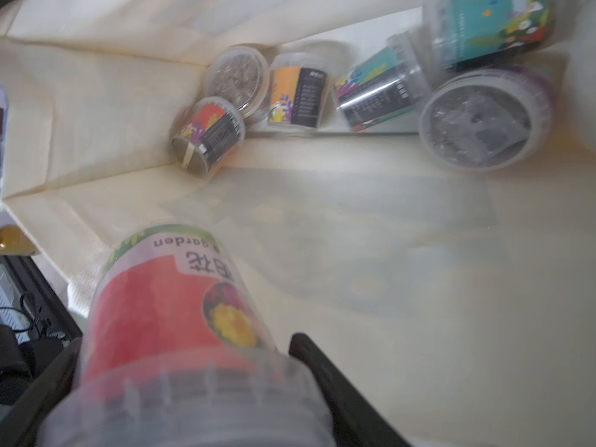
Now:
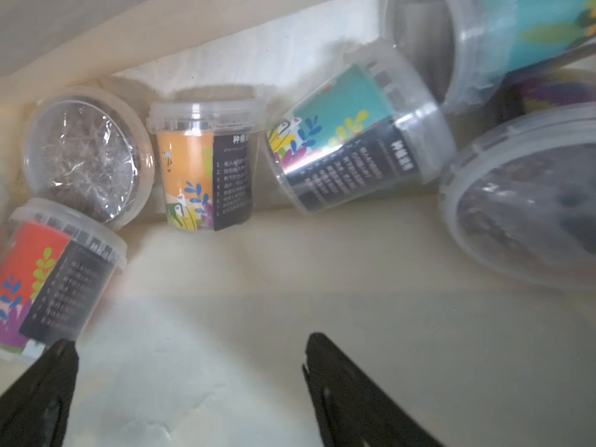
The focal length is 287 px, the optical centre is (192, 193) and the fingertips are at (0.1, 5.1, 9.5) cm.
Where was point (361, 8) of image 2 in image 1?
[409, 18]
